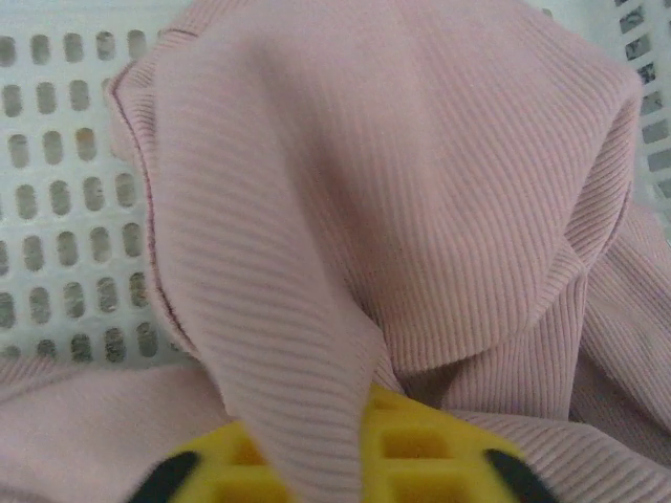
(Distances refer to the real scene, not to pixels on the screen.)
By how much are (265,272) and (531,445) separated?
0.07 meters

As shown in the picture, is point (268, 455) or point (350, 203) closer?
point (268, 455)

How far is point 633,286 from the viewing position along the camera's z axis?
122 millimetres

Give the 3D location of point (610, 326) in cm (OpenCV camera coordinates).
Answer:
(8.0, 2.2, 11.9)

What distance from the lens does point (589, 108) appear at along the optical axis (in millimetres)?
90

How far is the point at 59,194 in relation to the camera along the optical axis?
0.13m

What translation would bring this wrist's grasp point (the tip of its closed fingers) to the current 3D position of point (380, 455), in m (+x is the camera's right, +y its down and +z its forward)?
(0.006, -0.004, -0.030)

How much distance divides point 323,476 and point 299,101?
0.07m

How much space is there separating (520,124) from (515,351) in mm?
55

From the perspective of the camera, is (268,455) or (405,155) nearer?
(268,455)

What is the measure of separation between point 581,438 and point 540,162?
58mm

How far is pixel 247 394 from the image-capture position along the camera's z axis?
62mm

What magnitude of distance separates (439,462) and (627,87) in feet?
0.30

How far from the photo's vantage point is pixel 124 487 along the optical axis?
0.281 feet

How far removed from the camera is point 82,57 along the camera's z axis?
13.3cm

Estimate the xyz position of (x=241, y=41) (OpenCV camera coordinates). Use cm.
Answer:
(-1.8, -3.9, 7.6)

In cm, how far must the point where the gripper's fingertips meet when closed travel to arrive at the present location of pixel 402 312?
2.6

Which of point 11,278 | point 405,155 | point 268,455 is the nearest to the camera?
point 268,455

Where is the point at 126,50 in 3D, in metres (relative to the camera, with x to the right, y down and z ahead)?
(-0.070, -0.067, 0.135)

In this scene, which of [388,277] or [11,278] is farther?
[11,278]

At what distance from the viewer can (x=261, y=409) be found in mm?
62

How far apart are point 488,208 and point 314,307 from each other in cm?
4.3

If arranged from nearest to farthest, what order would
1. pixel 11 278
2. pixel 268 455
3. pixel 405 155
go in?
pixel 268 455
pixel 405 155
pixel 11 278

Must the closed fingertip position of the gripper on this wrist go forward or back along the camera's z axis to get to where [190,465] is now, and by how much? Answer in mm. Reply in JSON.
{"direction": "back", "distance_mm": 33}

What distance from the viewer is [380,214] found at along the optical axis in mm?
85

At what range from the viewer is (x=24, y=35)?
0.13 meters

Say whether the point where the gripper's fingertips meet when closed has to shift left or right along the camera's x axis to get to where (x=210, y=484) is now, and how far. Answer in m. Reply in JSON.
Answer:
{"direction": "left", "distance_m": 0.019}
